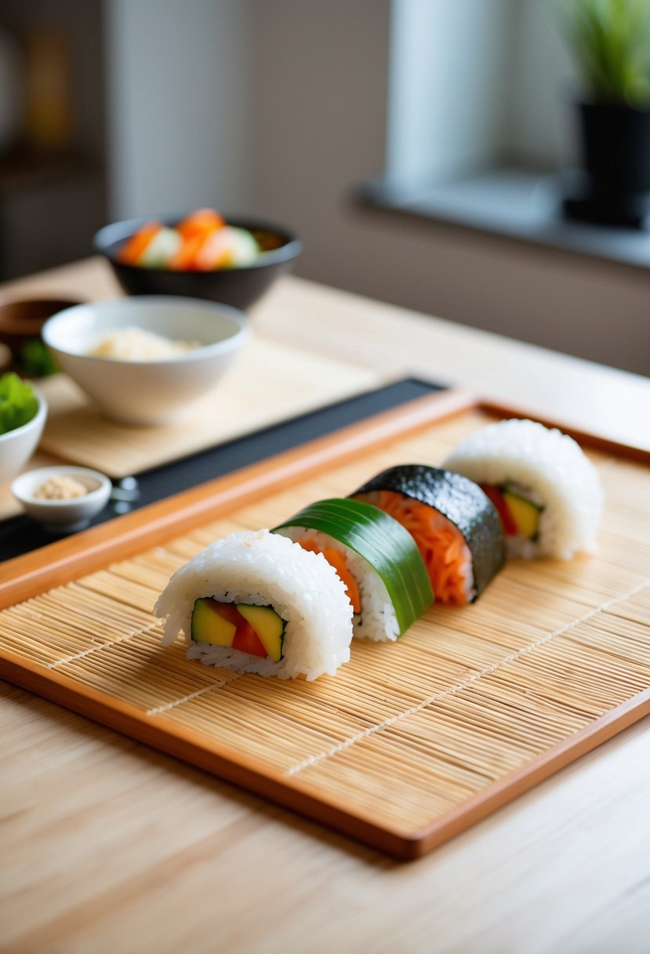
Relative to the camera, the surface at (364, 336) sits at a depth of 110.6 cm.
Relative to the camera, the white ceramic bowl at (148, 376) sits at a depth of 91.6 cm.
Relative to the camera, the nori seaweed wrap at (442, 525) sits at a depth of 78.7 cm.
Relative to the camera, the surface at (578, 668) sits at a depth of 74.5 cm.
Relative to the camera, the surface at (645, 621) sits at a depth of 78.1 cm.
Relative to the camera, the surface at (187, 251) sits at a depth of 105.7 cm.
